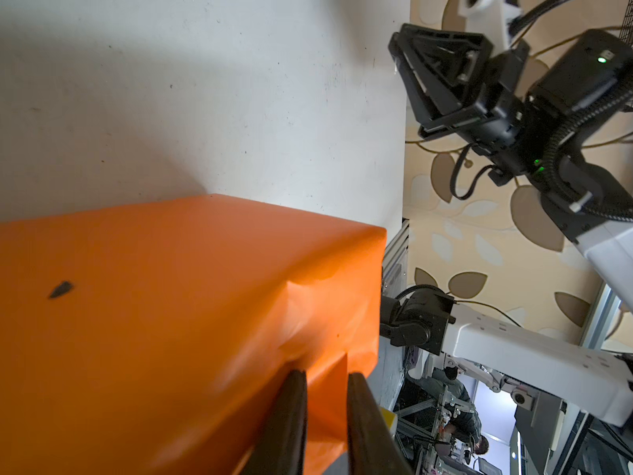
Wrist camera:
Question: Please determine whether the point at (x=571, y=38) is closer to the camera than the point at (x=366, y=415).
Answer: no

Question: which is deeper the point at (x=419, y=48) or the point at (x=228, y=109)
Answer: the point at (x=419, y=48)

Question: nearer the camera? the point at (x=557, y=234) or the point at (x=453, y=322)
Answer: the point at (x=453, y=322)

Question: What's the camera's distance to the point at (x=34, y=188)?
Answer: approx. 0.126 meters

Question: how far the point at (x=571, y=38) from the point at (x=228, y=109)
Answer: approx. 0.581 meters

